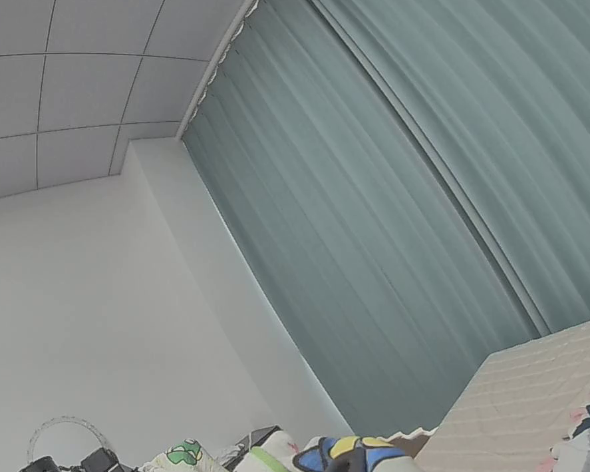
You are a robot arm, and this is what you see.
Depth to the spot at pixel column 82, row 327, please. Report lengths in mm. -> 2120 mm
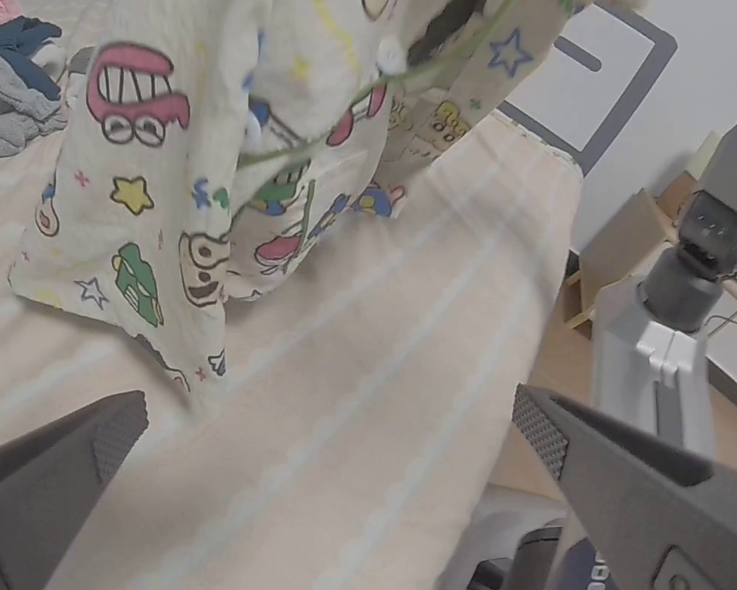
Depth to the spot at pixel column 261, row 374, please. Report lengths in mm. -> 312 mm
